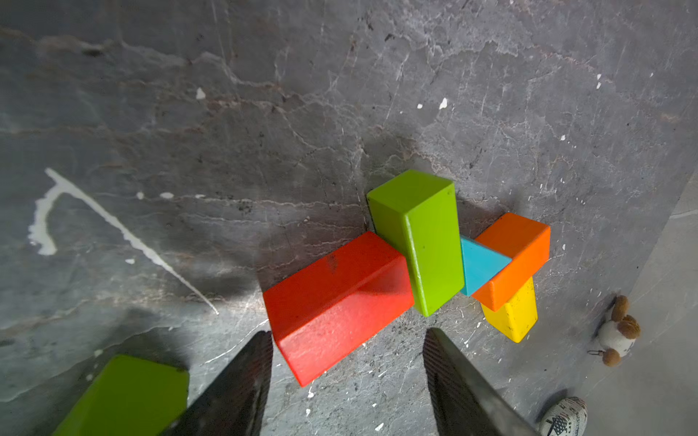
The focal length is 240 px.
<question>Measure the gap from the fingertips to the green bar seen at (410, 203).</question>
<answer>5.9 cm.</answer>
<question>Can you confirm the teal triangle lies to the right of the end effector? True or false?</question>
<answer>True.</answer>
<question>How far to go forward till I'm level with the teal triangle?</question>
<answer>4.5 cm.</answer>
<question>I want to touch the orange bar seen at (517, 237). How should I move, in my own frame?</question>
<answer>11.1 cm to the right, 0.1 cm up and 7.4 cm forward.</answer>
